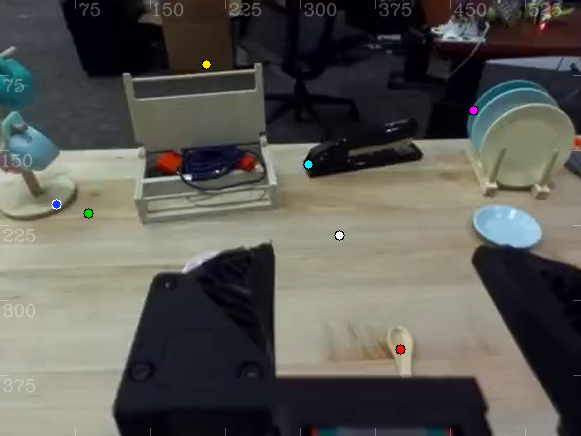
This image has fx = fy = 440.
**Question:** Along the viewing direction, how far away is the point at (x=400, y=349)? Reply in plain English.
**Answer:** From where the picture was taken, the point at (x=400, y=349) is about 434 mm away.

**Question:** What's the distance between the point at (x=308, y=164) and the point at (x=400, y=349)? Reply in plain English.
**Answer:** The point at (x=308, y=164) and the point at (x=400, y=349) sit about 310 mm from each other.

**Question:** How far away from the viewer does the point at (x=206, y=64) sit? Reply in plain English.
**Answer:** In this image, the depth of the point at (x=206, y=64) is roughly 2987 mm.

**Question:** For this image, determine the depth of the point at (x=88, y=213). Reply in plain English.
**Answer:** The point at (x=88, y=213) is at a depth of 591 mm.

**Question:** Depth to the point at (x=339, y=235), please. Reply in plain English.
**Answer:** Along the camera's viewing axis, the point at (x=339, y=235) is 558 mm out.

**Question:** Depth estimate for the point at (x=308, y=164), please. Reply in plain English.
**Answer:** The point at (x=308, y=164) has a depth from the camera of 650 mm.

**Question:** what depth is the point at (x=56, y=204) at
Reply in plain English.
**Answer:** From the look of it, the point at (x=56, y=204) is 594 mm from the camera.

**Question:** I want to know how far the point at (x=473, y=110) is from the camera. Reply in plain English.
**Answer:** The scene depth at the point at (x=473, y=110) is 655 mm.

